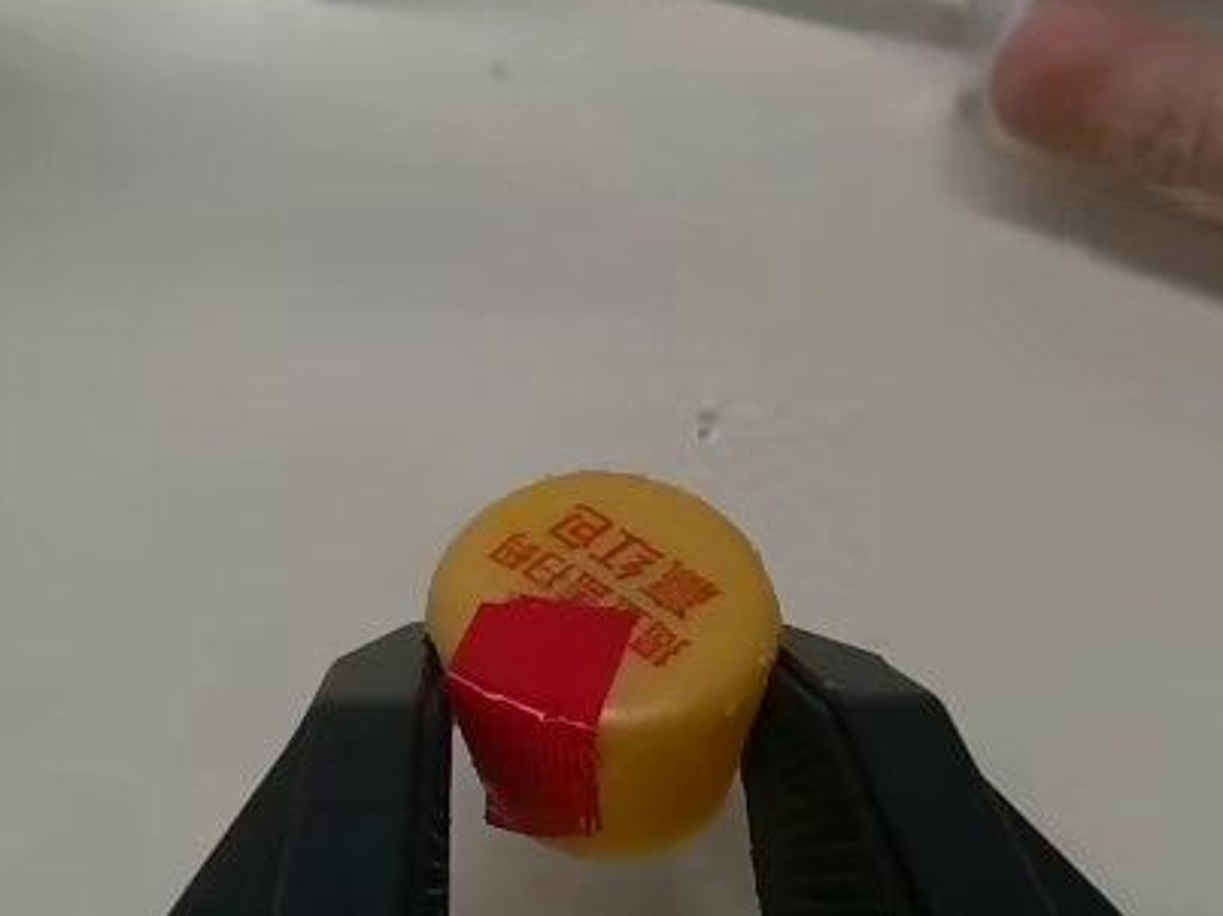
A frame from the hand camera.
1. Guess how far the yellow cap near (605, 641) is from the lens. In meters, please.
0.085 m
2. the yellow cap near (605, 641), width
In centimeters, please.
2.5 cm
